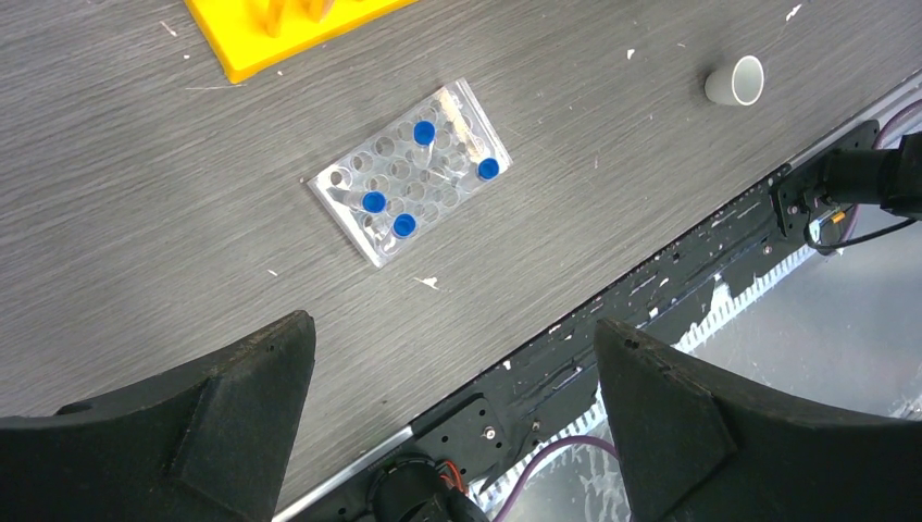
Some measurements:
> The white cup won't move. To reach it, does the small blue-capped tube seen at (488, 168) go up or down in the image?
up
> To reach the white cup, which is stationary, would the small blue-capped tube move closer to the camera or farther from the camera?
farther
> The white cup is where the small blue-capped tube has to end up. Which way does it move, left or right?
right
